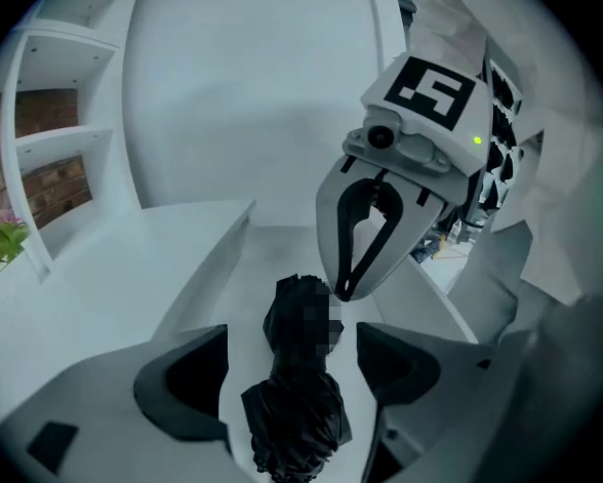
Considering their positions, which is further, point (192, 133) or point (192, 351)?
point (192, 133)

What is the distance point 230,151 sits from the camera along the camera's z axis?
0.451m

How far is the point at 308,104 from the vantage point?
39.0 cm

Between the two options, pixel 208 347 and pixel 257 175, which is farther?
pixel 257 175

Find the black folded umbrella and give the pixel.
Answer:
[294, 419]

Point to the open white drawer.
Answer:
(217, 267)

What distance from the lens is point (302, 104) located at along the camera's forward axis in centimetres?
39.0

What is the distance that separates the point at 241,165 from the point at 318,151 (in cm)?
26.2

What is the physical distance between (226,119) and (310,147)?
0.950 feet

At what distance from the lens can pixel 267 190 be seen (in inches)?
20.99

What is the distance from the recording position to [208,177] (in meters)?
0.491

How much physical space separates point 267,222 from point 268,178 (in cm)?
16.8

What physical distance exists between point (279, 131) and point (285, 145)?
0.047 meters

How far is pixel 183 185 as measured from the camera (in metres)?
0.492

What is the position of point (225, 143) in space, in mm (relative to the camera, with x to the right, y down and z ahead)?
(-250, -332, 436)

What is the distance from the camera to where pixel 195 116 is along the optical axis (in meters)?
0.373

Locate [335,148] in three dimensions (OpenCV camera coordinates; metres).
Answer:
(0.114, -0.306, 0.464)

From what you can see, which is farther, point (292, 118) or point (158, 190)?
point (158, 190)

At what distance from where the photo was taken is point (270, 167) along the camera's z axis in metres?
0.493
